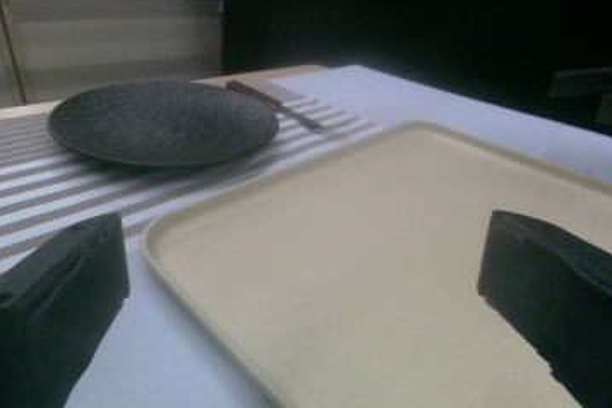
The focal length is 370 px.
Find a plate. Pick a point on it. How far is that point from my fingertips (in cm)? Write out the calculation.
Where the fingertips would meet: at (297, 227), depth ≈ 11.4 cm
Plate: at (153, 124), depth ≈ 37.4 cm
Ahead = object depth - fingertip depth = 37.4 - 11.4 = 26.0 cm
Right of the fingertips ≈ -12.3 cm
Down from the fingertips ≈ -8.6 cm
Distance = sqrt(ahead^2 + right^2 + down^2) = sqrt(26.0^2 + (-12.3)^2 + (-8.6)^2) = 30.0 cm
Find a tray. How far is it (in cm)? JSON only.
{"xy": [318, 263], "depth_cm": 23.3}
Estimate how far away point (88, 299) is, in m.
0.073
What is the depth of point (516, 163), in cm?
38.6
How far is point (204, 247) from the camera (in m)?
0.235
